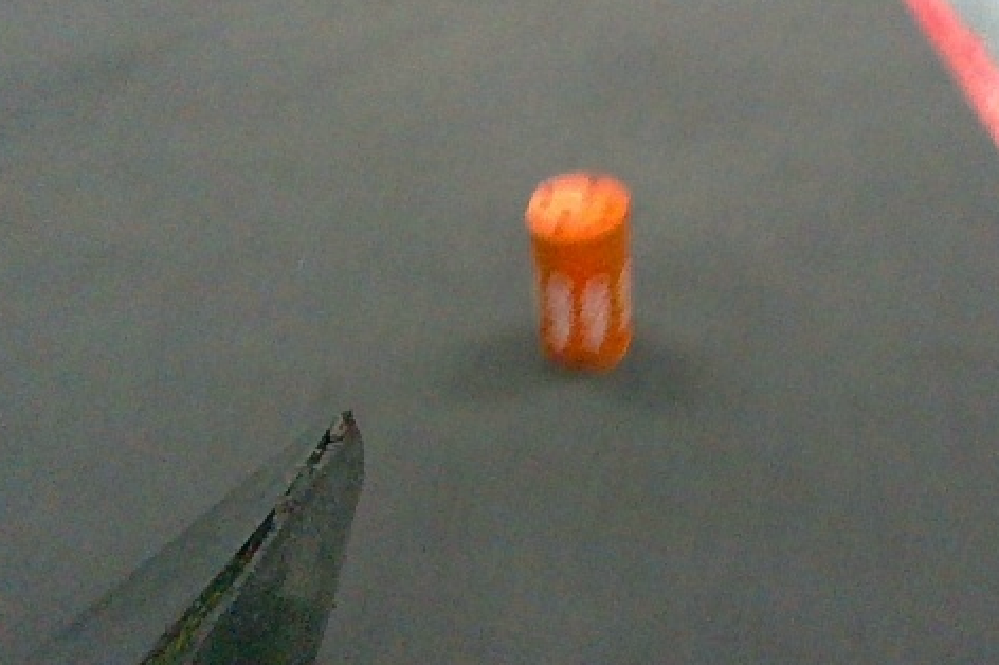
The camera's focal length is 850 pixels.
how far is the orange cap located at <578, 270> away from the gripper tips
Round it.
26 cm.
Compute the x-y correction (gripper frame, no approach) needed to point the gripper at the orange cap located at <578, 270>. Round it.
Left 3 cm and down 13 cm.
